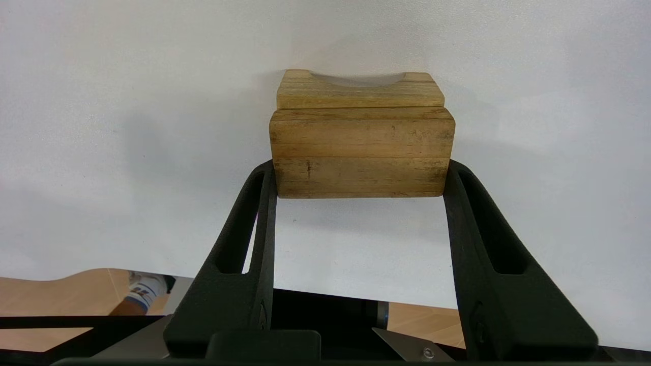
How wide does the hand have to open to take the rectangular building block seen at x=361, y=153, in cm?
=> Looks like 3.5 centimetres.
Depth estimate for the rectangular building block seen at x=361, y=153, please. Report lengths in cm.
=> It's about 12.4 centimetres away.
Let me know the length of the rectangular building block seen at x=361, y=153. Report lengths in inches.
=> About 2.6 inches.
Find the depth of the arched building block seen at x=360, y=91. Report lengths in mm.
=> It's about 127 millimetres away.
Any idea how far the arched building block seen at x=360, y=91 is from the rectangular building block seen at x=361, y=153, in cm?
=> About 2.4 centimetres apart.
